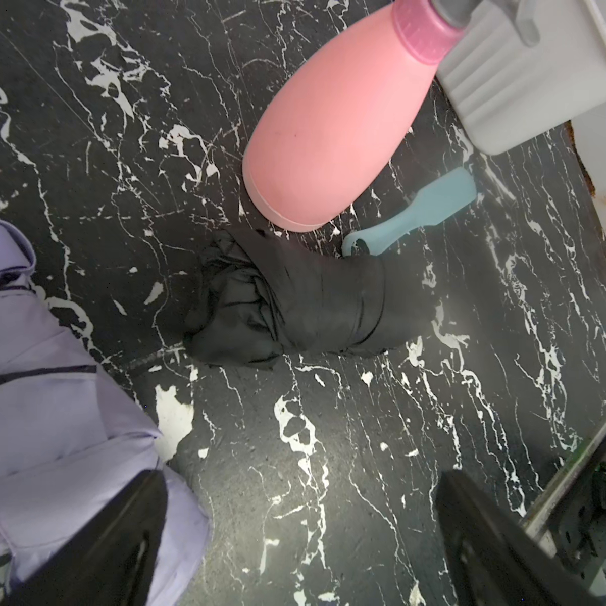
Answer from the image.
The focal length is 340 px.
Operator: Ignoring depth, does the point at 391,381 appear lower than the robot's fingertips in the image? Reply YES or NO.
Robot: NO
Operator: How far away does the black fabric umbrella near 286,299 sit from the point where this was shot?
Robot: about 178 mm
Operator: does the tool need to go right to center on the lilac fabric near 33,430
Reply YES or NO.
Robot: NO
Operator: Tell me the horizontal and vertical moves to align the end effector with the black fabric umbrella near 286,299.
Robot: 10 mm left, then 6 mm up
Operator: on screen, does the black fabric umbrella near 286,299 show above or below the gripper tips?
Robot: above
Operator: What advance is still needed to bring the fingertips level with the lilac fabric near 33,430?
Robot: about 31 mm
